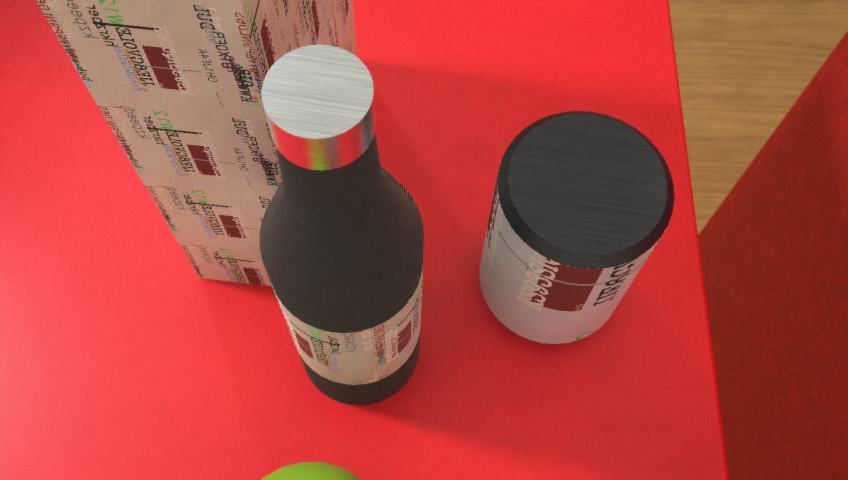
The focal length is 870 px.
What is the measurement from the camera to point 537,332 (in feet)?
1.408

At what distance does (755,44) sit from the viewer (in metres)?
1.529

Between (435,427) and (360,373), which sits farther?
(435,427)

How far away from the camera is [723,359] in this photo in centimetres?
92.7

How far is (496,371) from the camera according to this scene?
44.0cm

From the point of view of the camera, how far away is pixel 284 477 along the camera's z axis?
36.5 centimetres

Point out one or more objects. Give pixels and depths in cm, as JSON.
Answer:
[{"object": "bottle", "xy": [340, 230], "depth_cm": 27.7}]

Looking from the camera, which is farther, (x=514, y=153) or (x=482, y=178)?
(x=482, y=178)

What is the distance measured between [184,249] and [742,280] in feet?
2.073

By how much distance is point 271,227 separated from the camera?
0.299 metres

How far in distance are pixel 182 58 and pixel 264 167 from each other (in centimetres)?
6.9

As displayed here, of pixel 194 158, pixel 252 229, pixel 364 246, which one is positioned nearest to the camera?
pixel 364 246

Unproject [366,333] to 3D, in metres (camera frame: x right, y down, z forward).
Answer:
(-0.022, 0.036, 0.332)

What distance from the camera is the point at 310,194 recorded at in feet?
0.846

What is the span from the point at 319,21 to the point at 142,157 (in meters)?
0.097

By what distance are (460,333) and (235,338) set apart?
0.115 meters

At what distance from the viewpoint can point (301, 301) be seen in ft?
1.005

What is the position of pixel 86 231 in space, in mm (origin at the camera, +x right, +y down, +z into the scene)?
(-181, -5, 468)
